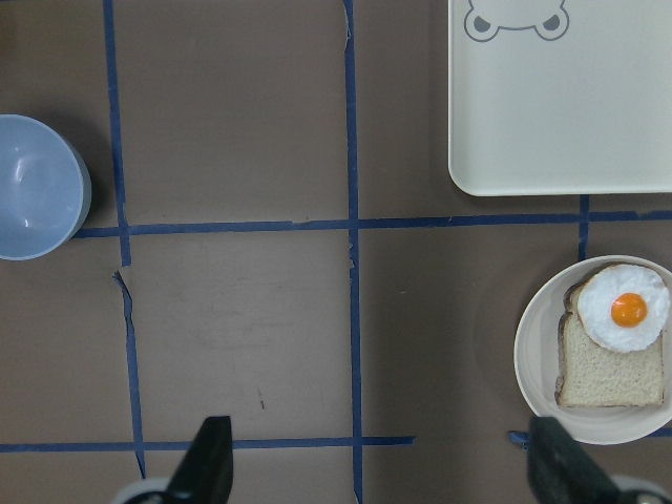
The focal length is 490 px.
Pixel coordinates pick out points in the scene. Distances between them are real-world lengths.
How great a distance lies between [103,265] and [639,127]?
571 mm

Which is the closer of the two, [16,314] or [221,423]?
[221,423]

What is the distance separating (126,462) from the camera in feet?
1.757

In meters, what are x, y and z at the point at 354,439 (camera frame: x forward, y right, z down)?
(0.531, 0.017, 0.202)

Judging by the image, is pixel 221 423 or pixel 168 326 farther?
pixel 168 326

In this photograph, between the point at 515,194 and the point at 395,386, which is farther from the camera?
the point at 395,386

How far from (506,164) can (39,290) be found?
0.507 metres

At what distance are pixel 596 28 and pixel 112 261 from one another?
547mm

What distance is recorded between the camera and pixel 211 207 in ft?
1.661

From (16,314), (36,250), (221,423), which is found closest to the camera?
(221,423)

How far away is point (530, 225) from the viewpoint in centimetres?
50.6

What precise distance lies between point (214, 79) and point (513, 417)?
0.476m

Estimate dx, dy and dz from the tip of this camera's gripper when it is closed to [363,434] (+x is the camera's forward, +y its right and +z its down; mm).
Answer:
(371, 15, 139)

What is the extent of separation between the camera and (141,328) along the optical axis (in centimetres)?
52.0

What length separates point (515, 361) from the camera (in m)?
0.495

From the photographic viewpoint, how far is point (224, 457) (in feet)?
0.448

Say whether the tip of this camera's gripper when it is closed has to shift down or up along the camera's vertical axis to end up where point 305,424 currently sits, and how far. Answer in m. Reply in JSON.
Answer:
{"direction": "down", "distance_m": 0.128}

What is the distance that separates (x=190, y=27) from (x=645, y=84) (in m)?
0.460

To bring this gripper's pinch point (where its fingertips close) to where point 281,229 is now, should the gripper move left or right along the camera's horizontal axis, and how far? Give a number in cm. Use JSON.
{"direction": "left", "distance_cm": 7.2}

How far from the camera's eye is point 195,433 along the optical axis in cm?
53.2

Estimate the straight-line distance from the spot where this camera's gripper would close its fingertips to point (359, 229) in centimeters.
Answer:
35.8

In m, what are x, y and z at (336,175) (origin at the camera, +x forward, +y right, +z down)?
(0.502, -0.002, -0.081)

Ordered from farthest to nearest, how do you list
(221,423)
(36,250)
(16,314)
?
(16,314), (36,250), (221,423)

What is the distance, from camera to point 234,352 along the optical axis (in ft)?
1.713

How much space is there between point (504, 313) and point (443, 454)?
16.8cm

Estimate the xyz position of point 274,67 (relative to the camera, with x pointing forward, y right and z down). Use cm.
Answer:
(49.1, -6.5, -18.8)

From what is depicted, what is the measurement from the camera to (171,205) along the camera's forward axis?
50.6 centimetres
